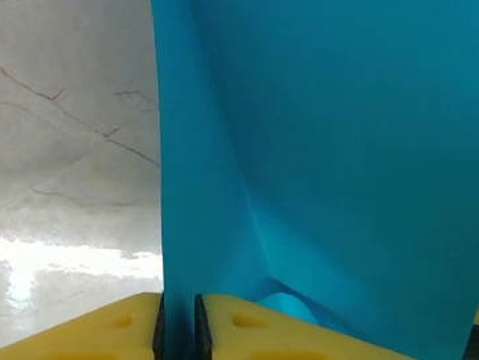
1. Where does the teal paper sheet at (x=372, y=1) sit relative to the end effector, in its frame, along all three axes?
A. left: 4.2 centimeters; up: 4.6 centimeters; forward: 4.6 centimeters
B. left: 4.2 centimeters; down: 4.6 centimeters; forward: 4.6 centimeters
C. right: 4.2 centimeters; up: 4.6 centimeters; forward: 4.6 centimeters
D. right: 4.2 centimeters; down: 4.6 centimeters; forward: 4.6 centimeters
C
